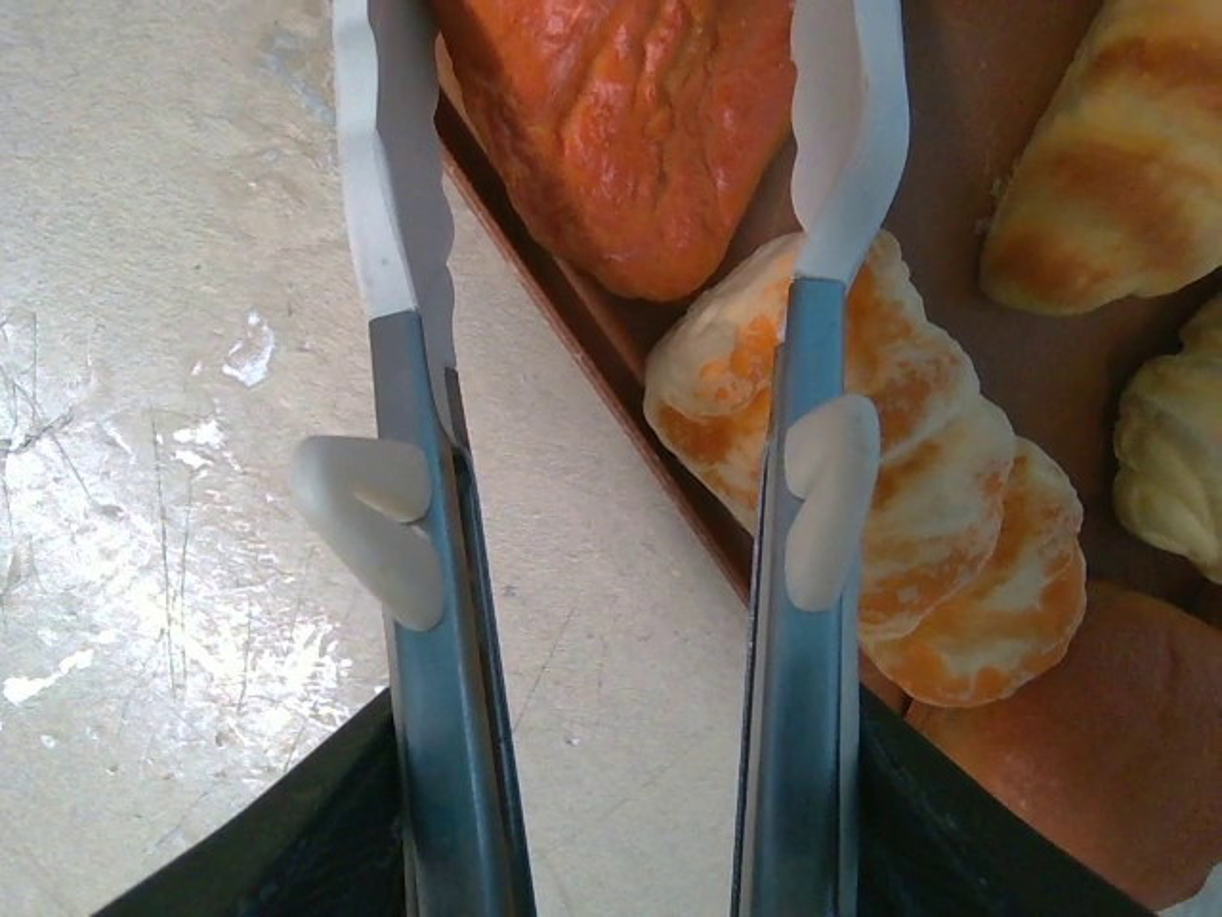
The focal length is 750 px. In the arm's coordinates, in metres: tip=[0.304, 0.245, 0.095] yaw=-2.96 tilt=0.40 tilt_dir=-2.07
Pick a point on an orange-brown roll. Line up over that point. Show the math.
Orange-brown roll: pixel (631, 191)
Spot straight below the gripper: (530, 529)
Offset right in the picture: about 0.016 m
Offset up in the picture: about 0.072 m
Picture right, in the arm's axes = (cos(yaw), sin(yaw)) = (cos(-2.96), sin(-2.96)) = (-0.984, -0.181)
Picture up, in the arm's axes = (-sin(yaw), cos(yaw)) = (0.181, -0.984)
Move = offset right * picture right + offset up * picture up = 0.016 * (-0.984, -0.181) + 0.072 * (0.181, -0.984) = (-0.003, -0.074) m
New position = tip + move = (0.304, 0.245) + (-0.003, -0.074) = (0.301, 0.171) m
Distance to move = sqrt((-0.003)^2 + (-0.074)^2) = 0.074 m
Already lined up (within 0.02 m)? 0.074 >= 0.02, so no
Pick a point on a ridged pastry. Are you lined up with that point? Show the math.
Ridged pastry: pixel (917, 518)
Spot straight below the gripper: (530, 529)
Offset right in the picture: about 0.070 m
Offset up in the picture: about 0.010 m
Picture right, in the arm's axes = (cos(yaw), sin(yaw)) = (cos(-2.96), sin(-2.96)) = (-0.984, -0.181)
Picture up, in the arm's axes = (-sin(yaw), cos(yaw)) = (0.181, -0.984)
Move = offset right * picture right + offset up * picture up = 0.070 * (-0.984, -0.181) + 0.010 * (0.181, -0.984) = (-0.067, -0.023) m
New position = tip + move = (0.304, 0.245) + (-0.067, -0.023) = (0.237, 0.222) m
Distance to move = sqrt((-0.067)^2 + (-0.023)^2) = 0.071 m
Lined up (within 0.02 m)? 0.071 >= 0.02, so no
